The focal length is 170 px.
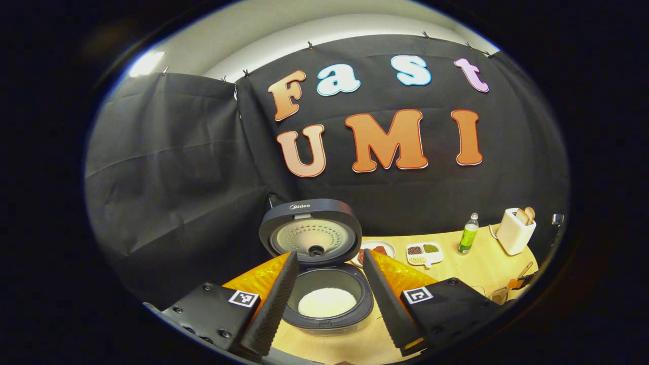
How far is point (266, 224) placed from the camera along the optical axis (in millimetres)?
313

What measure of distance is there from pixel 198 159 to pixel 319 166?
689 mm

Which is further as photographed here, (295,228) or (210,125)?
(210,125)

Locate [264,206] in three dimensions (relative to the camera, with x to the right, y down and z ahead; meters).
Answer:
(-0.445, 0.170, 1.138)

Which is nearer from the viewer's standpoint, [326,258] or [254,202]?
[326,258]

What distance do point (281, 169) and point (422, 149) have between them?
89.7 centimetres

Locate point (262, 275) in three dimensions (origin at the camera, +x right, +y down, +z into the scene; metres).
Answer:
(-0.045, 0.073, 0.094)

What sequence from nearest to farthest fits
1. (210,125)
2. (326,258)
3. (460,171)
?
(326,258) < (460,171) < (210,125)

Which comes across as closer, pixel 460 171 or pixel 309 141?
pixel 460 171

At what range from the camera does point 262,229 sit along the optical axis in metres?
0.33

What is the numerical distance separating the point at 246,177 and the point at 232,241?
19.17 inches

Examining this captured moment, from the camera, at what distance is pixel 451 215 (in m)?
0.66

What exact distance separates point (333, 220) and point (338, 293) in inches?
12.70

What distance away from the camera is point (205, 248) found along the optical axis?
1.969 feet

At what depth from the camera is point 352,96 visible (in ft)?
2.23

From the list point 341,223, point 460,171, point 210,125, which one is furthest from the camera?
point 210,125

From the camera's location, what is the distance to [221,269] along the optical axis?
2.177 ft

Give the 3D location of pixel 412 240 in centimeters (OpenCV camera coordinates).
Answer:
(44.3, 31.2, 68.7)

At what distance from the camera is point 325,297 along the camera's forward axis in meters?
0.39

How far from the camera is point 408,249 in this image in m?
0.62

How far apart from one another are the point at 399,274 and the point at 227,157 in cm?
106.1

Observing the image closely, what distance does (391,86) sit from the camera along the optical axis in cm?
57.9

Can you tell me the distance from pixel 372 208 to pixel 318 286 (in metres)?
0.53
